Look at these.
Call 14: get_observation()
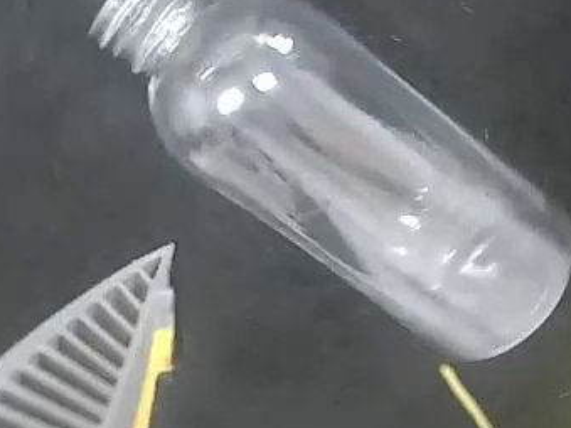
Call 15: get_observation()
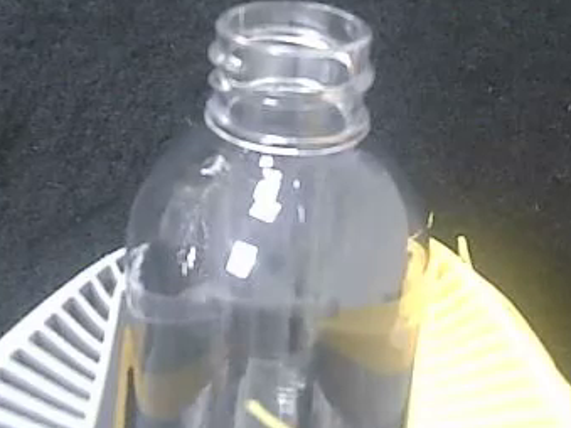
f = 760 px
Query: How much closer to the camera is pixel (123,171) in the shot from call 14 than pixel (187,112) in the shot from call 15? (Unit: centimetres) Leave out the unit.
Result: 3.3
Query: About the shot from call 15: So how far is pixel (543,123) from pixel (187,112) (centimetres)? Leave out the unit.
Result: 10.6
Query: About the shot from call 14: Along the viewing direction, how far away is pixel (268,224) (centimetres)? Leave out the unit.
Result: 19.7
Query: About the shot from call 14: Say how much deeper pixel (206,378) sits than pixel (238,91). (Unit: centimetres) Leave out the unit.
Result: 4.6
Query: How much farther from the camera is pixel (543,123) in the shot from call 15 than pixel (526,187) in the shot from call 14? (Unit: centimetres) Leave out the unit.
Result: 3.8
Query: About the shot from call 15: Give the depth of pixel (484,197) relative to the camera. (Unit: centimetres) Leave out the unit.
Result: 22.1
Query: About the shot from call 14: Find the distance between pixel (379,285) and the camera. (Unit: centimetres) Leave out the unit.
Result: 20.5
